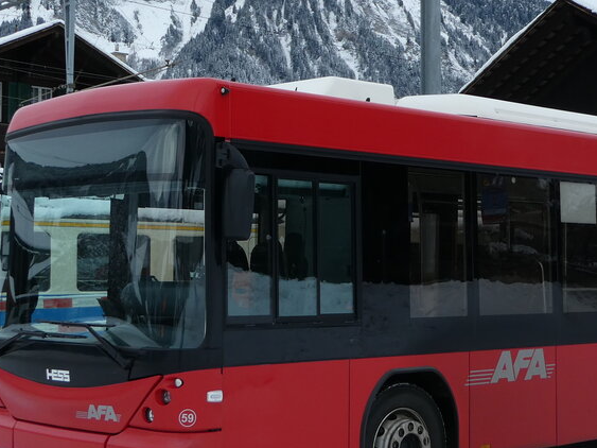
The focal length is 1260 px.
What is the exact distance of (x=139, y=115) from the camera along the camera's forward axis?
7.65 m

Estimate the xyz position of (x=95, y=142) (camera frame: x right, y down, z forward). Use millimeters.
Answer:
(-1275, -511, 7897)

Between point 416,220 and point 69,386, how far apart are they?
8.56 ft

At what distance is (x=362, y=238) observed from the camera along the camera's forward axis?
8.32 metres

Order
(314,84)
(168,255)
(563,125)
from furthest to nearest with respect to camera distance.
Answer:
1. (563,125)
2. (314,84)
3. (168,255)

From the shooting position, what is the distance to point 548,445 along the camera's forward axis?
31.9ft

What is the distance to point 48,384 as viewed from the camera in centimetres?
796

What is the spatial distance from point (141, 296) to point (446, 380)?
249cm

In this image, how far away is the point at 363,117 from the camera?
8.45 meters

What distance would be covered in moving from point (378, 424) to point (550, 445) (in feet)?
6.68

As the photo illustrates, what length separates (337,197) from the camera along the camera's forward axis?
26.9ft

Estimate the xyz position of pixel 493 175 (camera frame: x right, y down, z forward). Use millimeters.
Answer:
(1455, -360, 9362)

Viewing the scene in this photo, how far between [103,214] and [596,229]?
14.8ft

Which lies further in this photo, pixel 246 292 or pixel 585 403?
pixel 585 403

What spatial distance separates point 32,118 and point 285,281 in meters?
2.18

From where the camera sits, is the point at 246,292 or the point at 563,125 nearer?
the point at 246,292

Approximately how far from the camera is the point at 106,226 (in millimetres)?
7584

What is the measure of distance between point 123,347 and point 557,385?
12.8ft

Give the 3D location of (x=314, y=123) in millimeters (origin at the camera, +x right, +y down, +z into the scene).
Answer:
(103, -647, 8098)

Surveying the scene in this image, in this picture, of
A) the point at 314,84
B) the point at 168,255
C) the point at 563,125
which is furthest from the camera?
the point at 563,125

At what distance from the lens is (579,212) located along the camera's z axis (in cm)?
1018

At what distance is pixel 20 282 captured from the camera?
8.27 metres

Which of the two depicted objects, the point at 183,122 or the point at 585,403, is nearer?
the point at 183,122
